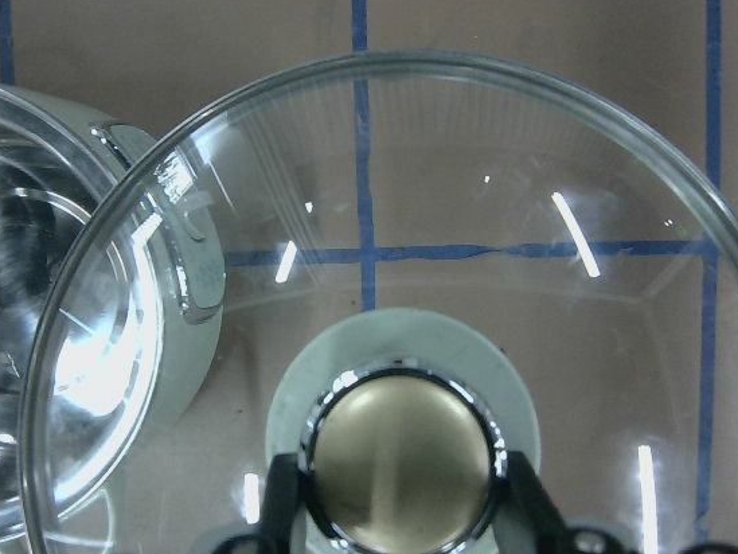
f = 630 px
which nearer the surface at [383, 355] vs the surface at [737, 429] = The surface at [383, 355]
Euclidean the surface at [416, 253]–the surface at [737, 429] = 10.0 in
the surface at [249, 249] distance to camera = 15.3 in
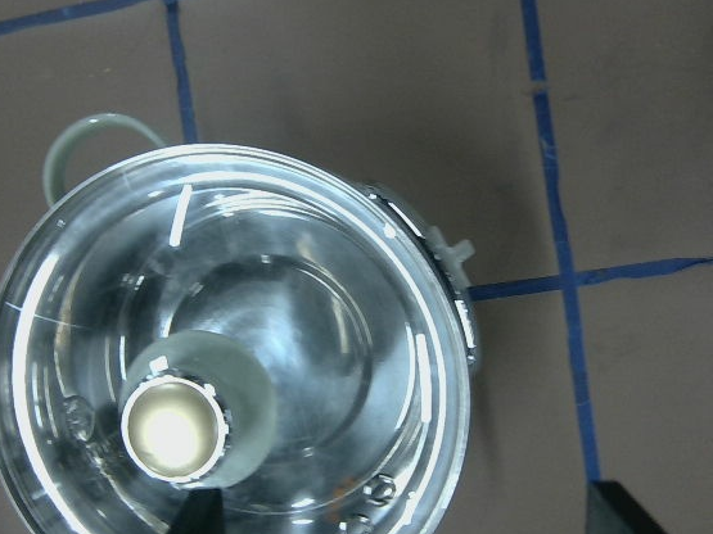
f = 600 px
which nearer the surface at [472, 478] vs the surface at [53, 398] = The surface at [53, 398]
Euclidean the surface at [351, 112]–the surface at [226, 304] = 6.1 in
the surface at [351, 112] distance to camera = 16.1 in
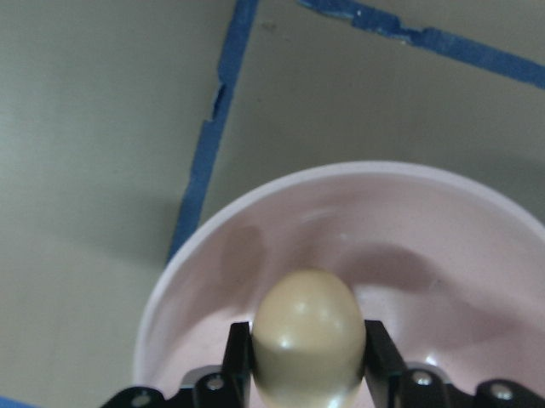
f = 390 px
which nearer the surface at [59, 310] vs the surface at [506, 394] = The surface at [506, 394]
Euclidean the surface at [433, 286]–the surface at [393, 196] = 2.2 in
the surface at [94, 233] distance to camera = 7.5 in
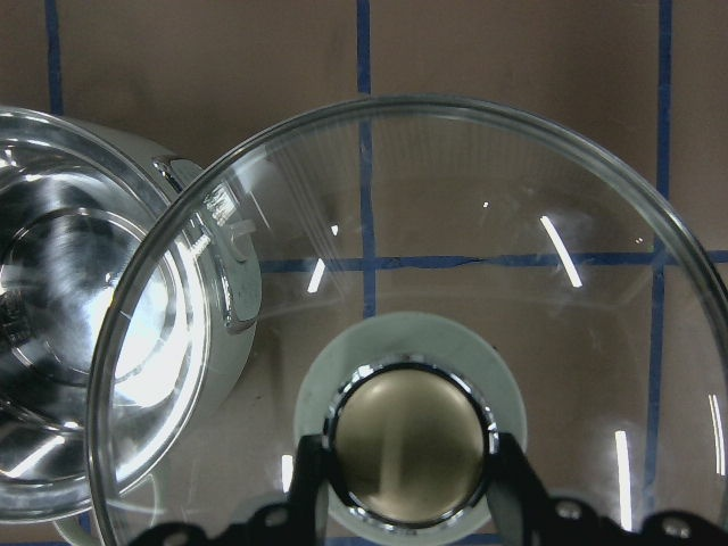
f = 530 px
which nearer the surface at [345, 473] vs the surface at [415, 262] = The surface at [345, 473]
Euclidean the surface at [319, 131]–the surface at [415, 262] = 8.9 in
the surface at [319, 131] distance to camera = 8.1 in
